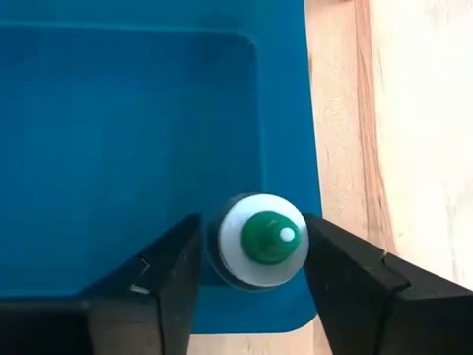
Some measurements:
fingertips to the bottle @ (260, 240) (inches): 0.9
